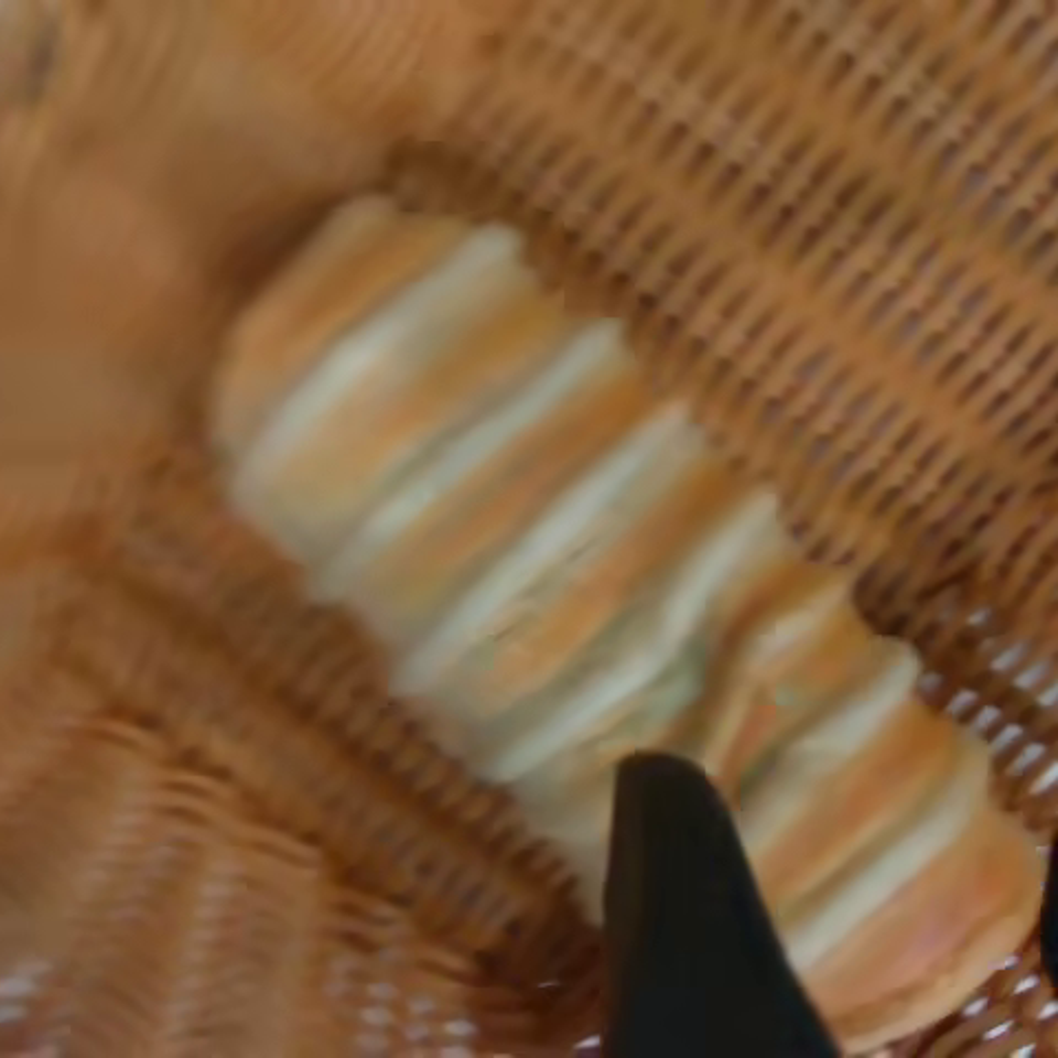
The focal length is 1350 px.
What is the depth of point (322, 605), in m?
0.253
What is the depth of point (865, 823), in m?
0.206
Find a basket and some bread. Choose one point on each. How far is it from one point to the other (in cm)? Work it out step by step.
Basket: pixel (27, 772), depth: about 22.9 cm
Bread: pixel (585, 596), depth: about 20.8 cm
Gap in the image plane: about 9.6 cm
Depth gap = 22.9 - 20.8 = 2.1 cm
Total distance = sqrt(gap in the image plane^2 + depth gap^2) = sqrt(9.6^2 + 2.1^2) = 9.8 cm
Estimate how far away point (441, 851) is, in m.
0.263
